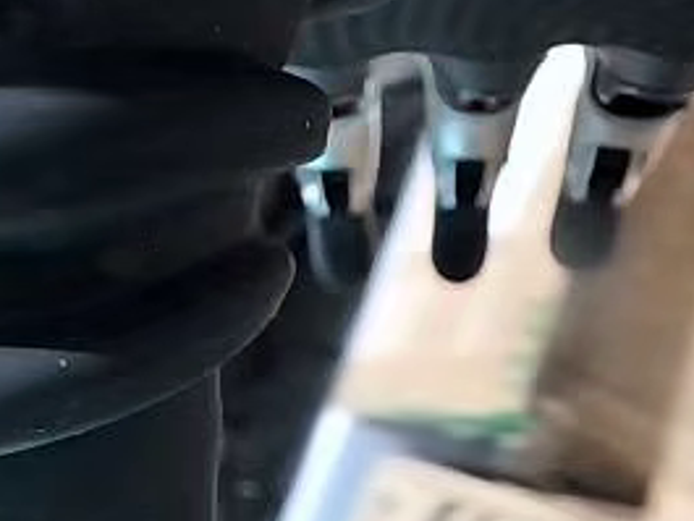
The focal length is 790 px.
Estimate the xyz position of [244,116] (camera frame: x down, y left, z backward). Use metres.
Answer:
(-0.011, 0.008, -0.061)

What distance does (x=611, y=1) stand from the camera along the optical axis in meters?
0.09

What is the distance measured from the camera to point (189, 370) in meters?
0.07

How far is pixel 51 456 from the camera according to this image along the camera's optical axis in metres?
0.07

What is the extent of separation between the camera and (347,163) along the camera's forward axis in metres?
0.15

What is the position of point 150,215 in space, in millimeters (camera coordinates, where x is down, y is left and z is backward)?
(-3, 14, -59)

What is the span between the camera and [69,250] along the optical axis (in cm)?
5.7

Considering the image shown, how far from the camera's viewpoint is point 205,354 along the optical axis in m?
0.07

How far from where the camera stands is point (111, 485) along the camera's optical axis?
6.9 centimetres

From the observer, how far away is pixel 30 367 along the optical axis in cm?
5.7

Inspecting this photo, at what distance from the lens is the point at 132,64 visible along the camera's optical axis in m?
0.06
